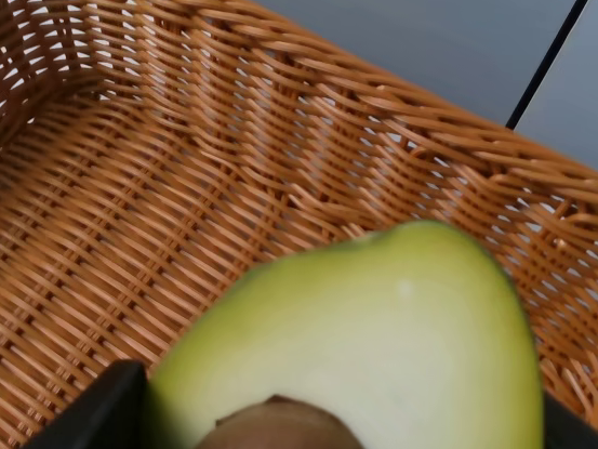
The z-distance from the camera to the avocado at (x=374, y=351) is 9 centimetres.
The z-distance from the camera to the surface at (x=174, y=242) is 25 centimetres.
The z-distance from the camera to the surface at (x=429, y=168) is 21 centimetres.
